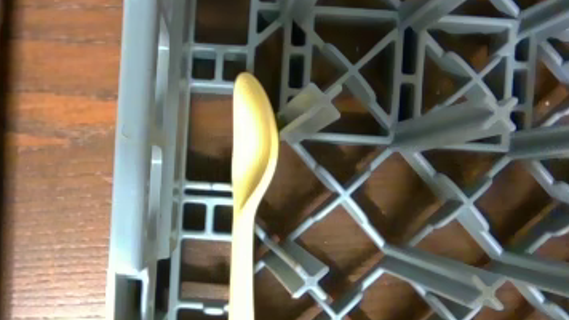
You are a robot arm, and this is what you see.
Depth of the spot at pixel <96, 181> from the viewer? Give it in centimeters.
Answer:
23.7 cm
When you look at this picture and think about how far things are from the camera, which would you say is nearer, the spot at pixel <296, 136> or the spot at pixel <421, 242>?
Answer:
The spot at pixel <296, 136>
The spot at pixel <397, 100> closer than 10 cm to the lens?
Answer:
No
